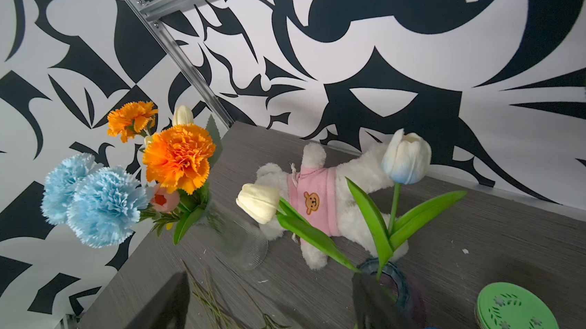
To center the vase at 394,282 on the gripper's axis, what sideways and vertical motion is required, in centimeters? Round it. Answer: Right: 13cm, down: 16cm
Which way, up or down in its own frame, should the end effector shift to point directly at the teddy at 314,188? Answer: Down
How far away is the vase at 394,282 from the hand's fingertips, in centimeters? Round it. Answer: 23cm
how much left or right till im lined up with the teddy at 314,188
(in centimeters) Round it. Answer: Right: 6cm
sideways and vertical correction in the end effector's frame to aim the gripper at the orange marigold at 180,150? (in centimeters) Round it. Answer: Left: 11cm, down: 2cm
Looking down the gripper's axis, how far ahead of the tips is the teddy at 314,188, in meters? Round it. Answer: 0.30m
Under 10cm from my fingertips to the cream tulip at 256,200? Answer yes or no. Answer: No
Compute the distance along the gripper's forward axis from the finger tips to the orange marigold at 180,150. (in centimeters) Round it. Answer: 16cm
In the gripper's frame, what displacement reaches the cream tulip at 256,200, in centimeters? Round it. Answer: Left: 3cm, down: 6cm, forward: 12cm
